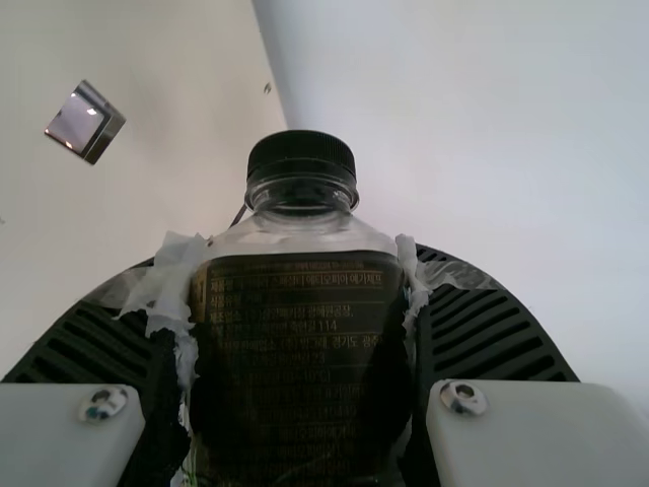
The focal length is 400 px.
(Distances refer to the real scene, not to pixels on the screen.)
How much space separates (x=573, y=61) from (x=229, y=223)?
0.536 meters

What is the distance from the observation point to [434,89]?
0.489 meters

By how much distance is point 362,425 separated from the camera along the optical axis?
3.59 inches

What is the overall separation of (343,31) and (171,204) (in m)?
0.301

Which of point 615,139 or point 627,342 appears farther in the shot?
point 627,342

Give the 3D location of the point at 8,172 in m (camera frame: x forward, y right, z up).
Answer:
(0.288, -0.233, 0.047)

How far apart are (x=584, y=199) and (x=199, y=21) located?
54.2 cm

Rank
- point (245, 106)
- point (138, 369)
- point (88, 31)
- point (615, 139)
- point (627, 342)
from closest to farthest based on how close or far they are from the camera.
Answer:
point (138, 369), point (88, 31), point (615, 139), point (245, 106), point (627, 342)

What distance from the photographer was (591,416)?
63 mm

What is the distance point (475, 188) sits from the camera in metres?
0.631

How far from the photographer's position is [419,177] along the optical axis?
0.674m

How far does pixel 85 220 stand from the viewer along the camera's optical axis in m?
0.381

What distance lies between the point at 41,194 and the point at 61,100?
3.15 inches

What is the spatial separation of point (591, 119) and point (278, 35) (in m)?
0.405

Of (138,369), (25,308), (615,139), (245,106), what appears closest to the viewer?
(138,369)

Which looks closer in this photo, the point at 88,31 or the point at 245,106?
the point at 88,31

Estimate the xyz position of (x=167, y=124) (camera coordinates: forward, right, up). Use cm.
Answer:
(42.3, -16.9, 12.1)

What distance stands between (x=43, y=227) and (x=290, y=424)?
347 millimetres

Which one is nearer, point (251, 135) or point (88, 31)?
point (88, 31)

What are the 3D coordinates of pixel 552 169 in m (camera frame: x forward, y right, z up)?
(0.529, 0.307, 0.090)

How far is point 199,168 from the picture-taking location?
1.702 ft

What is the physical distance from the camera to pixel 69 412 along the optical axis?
0.211ft

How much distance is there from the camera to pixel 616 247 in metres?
0.610
